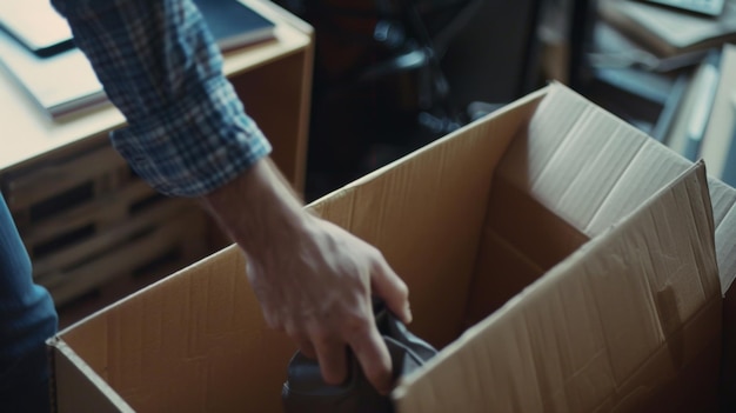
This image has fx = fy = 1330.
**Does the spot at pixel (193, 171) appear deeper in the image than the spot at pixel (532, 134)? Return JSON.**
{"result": false}

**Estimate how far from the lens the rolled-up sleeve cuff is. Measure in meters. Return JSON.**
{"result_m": 1.22}

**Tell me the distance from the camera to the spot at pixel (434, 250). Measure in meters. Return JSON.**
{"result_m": 1.65}

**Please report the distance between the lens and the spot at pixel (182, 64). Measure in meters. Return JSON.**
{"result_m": 1.20}

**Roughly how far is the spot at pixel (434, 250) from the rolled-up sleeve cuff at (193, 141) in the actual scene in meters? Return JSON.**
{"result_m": 0.51}

